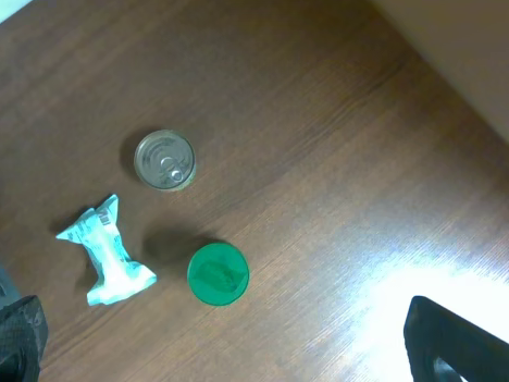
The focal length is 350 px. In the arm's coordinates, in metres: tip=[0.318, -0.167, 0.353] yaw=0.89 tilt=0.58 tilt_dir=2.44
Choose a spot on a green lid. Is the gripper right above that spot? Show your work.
Green lid: at (216, 271)
Spot straight below the gripper: (224, 259)
Offset right in the picture ~ -0.007 m
Offset up in the picture ~ -0.012 m
Picture right, in the arm's axes = (cos(yaw), sin(yaw)) = (cos(0.89), sin(0.89)) = (0.629, 0.777)
Picture up, in the arm's axes = (-sin(yaw), cos(yaw)) = (-0.777, 0.629)
Move = offset right * picture right + offset up * picture up = -0.007 * (0.629, 0.777) + (-0.012) * (-0.777, 0.629) = (0.005, -0.013) m
New position = tip + move = (0.318, -0.167) + (0.005, -0.013) = (0.323, -0.180) m
Distance to move = sqrt(0.005**2 + (-0.013)**2) = 0.014 m
Lined up (within 0.02 m)? 0.014 < 0.02, so yes
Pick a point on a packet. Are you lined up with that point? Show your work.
Packet: at (125, 278)
Spot straight below the gripper: (224, 259)
Offset right in the picture ~ -0.115 m
Offset up in the picture ~ -0.025 m
Picture right, in the arm's axes = (cos(yaw), sin(yaw)) = (cos(0.89), sin(0.89)) = (0.629, 0.777)
Picture up, in the arm's axes = (-sin(yaw), cos(yaw)) = (-0.777, 0.629)
Move = offset right * picture right + offset up * picture up = -0.115 * (0.629, 0.777) + (-0.025) * (-0.777, 0.629) = (-0.053, -0.105) m
New position = tip + move = (0.318, -0.167) + (-0.053, -0.105) = (0.265, -0.272) m
Distance to move = sqrt((-0.053)**2 + (-0.105)**2) = 0.118 m
Lined up (within 0.02 m)? 0.118 >= 0.02, so no
